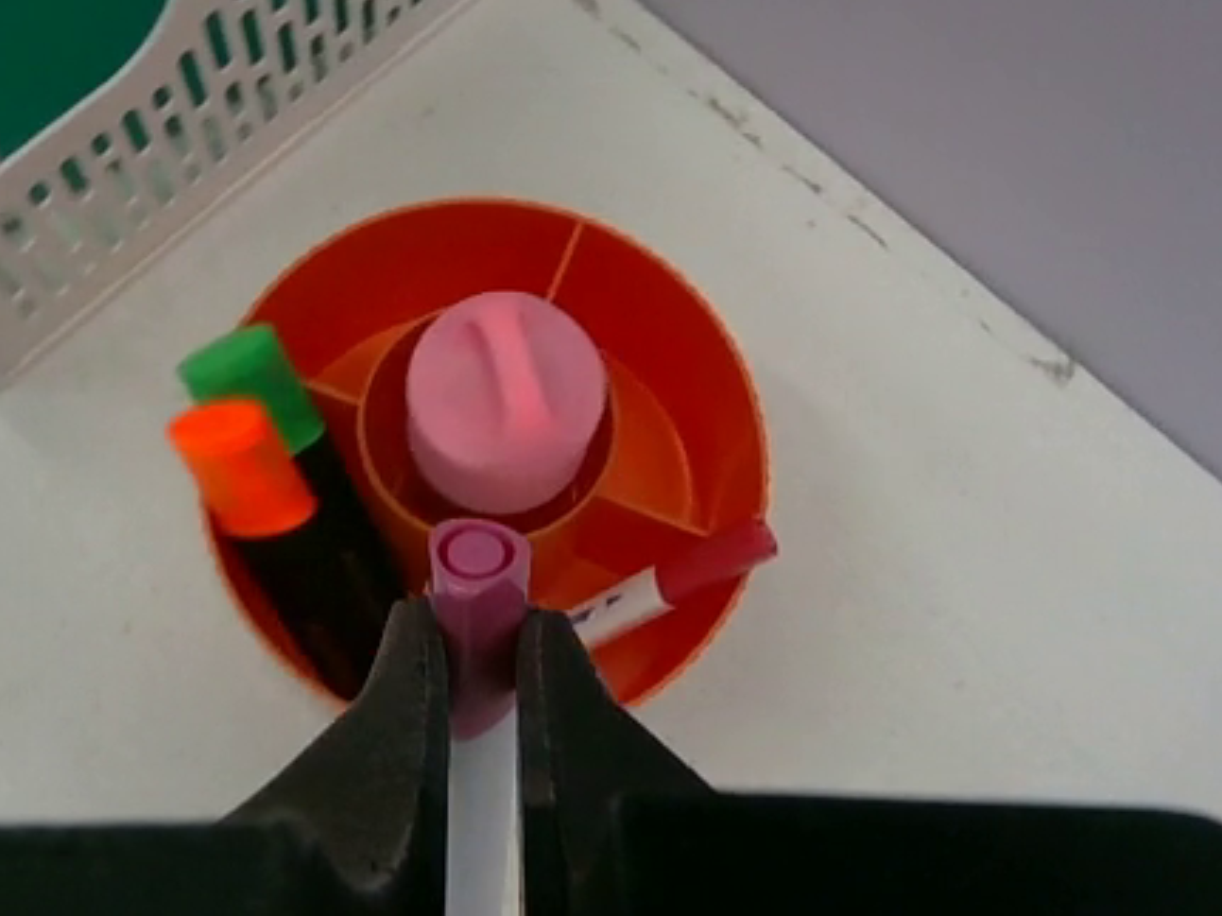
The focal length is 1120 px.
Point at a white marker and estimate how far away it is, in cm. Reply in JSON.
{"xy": [477, 568], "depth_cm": 13.1}
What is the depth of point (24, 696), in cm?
35.4
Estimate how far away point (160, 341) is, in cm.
39.3
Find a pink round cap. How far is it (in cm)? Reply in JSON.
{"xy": [503, 398], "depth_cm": 22.5}
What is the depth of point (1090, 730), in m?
0.37
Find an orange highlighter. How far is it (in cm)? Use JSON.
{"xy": [233, 460], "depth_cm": 26.1}
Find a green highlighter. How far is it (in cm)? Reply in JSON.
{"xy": [248, 367], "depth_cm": 27.3}
